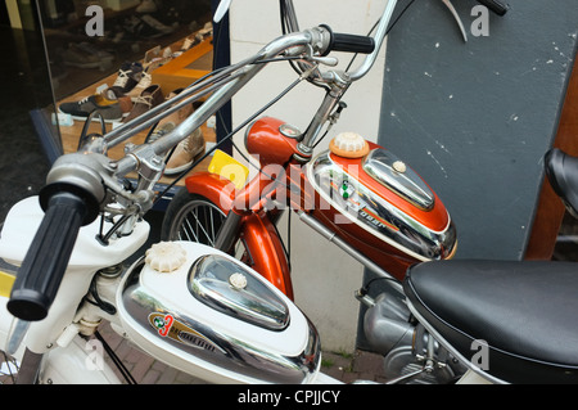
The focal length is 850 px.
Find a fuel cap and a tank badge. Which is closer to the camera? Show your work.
Fuel cap: at (348, 145), depth ≈ 174.1 cm
Tank badge: at (181, 332), depth ≈ 146.1 cm
Comparison: 146.1 < 174.1
Closer: tank badge
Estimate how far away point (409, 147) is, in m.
2.131
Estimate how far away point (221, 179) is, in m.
2.037
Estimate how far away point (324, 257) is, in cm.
228.9
